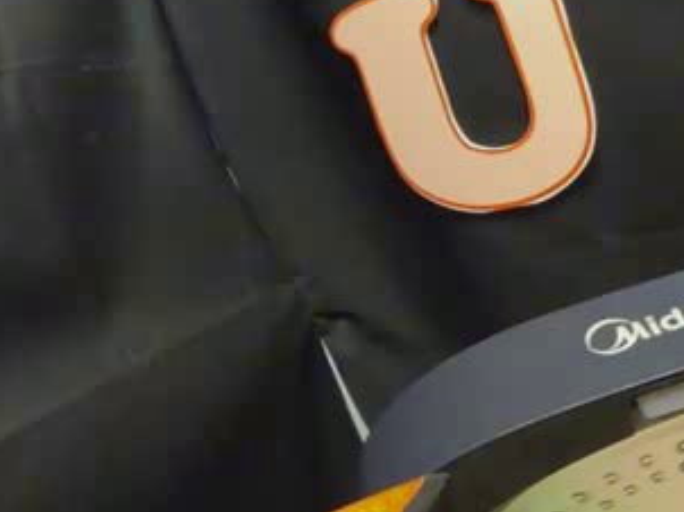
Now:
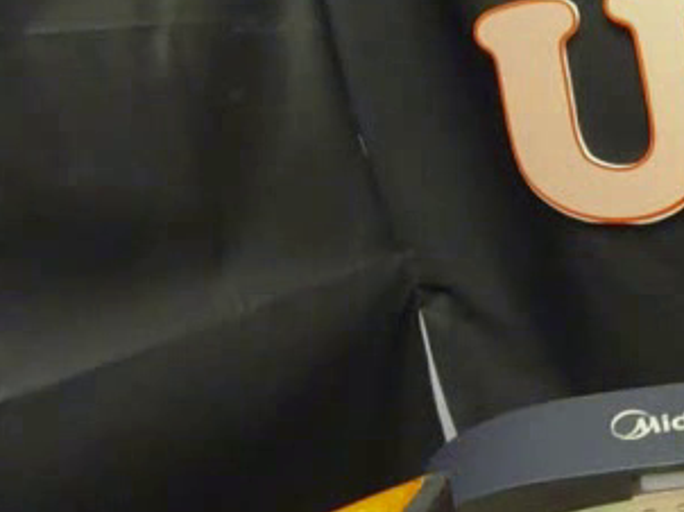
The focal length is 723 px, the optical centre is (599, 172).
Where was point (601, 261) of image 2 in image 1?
[499, 253]
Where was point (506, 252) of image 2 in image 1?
[399, 263]
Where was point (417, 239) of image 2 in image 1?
[306, 264]
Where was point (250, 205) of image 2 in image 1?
[127, 246]
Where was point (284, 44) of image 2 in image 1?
[136, 76]
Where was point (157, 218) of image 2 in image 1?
[33, 270]
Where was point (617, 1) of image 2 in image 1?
out of view
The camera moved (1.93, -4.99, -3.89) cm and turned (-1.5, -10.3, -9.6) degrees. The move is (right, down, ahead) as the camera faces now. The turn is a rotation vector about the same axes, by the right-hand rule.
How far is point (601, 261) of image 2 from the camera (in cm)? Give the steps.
In image 1: (499, 253)
Lens distortion: too large to triangulate
Estimated depth ≈ 92.0 cm
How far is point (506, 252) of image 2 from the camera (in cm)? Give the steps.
In image 1: (399, 263)
Lens distortion: too large to triangulate
Estimated depth ≈ 104.9 cm
